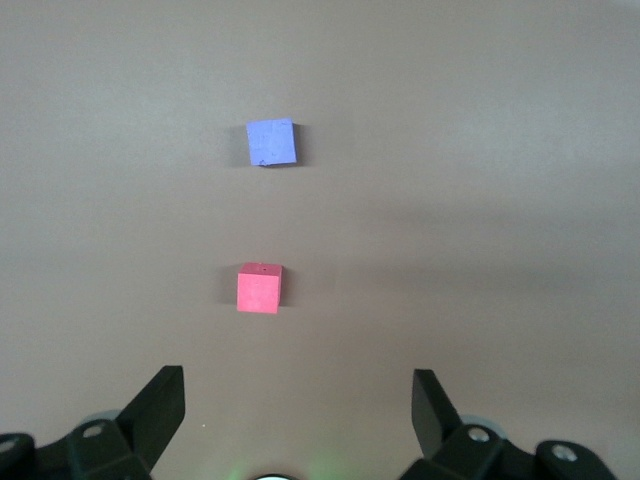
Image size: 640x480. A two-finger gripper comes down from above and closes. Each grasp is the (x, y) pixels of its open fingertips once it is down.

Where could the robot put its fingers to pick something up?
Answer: [[244, 146], [301, 140]]

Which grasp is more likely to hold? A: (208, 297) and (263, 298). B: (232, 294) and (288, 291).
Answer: B

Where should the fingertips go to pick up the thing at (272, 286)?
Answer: [[234, 284], [286, 288]]

